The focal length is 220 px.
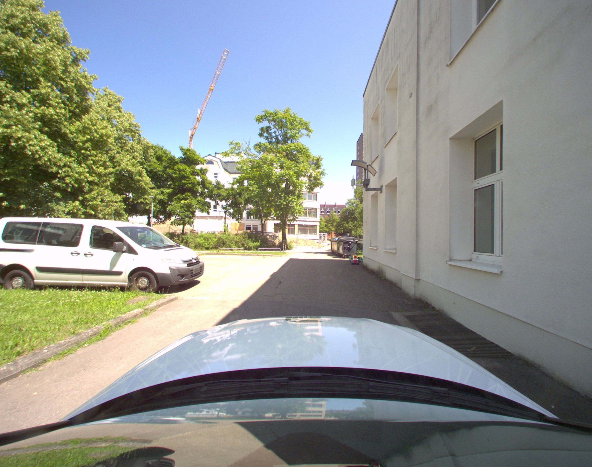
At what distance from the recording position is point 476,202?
13.5 ft

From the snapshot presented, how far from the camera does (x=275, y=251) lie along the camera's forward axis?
1875cm

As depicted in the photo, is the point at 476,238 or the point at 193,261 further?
the point at 193,261

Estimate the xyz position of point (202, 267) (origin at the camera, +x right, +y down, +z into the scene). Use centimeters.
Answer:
(-300, 106, 676)

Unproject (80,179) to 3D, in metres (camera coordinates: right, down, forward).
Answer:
(-11.16, -2.66, 11.24)

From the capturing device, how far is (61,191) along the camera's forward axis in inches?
442

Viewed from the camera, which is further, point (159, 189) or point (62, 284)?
point (159, 189)

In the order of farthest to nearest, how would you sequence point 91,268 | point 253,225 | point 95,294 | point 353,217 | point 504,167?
point 353,217 → point 253,225 → point 91,268 → point 95,294 → point 504,167

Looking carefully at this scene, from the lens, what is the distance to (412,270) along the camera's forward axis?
5331mm

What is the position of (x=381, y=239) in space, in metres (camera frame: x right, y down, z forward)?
(2.99, 0.27, 8.09)

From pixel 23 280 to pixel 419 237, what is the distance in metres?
9.74

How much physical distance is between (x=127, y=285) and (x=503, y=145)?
7.87 metres

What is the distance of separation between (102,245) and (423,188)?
8.34 m

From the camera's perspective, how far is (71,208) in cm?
1100

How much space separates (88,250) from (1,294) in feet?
5.08

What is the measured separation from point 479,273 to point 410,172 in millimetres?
2998

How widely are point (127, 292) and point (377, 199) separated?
27.1 feet

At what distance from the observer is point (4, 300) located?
4391 mm

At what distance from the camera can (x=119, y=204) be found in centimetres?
1433

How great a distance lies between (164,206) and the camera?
22090mm

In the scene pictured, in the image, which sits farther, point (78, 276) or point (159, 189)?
point (159, 189)

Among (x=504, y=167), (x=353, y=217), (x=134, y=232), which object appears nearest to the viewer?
(x=504, y=167)

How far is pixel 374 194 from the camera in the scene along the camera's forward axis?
970 centimetres
